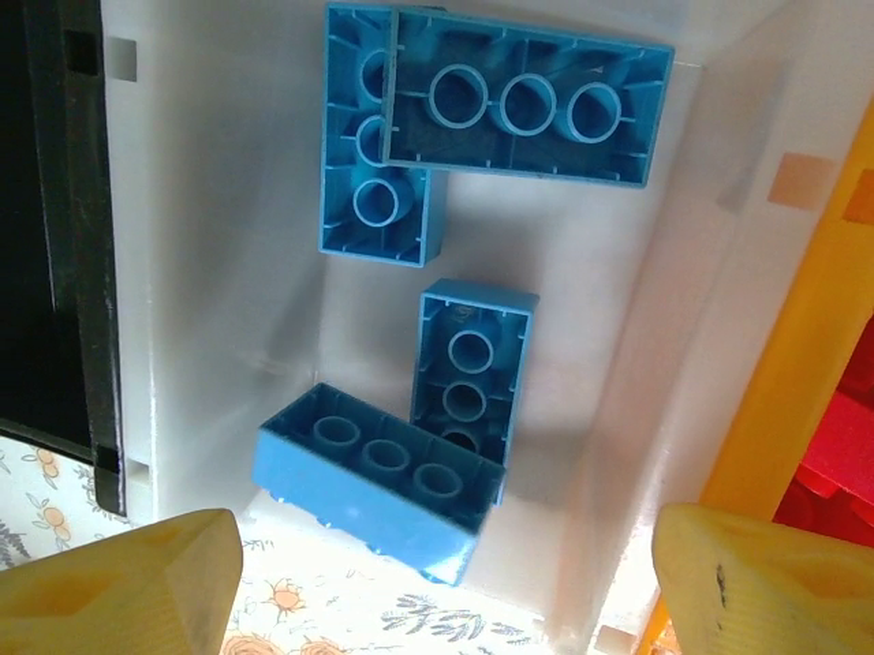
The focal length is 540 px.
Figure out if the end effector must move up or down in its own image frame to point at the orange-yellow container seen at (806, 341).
Up.
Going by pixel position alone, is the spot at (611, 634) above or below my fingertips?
Below.
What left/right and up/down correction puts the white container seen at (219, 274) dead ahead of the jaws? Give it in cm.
Left by 5.3 cm, then up by 3.0 cm.
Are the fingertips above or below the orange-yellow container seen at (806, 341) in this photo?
Below.
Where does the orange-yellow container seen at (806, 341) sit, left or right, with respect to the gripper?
Right.
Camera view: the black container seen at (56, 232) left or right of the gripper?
Left.
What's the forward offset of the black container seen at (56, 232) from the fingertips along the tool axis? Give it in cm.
13.0 cm.
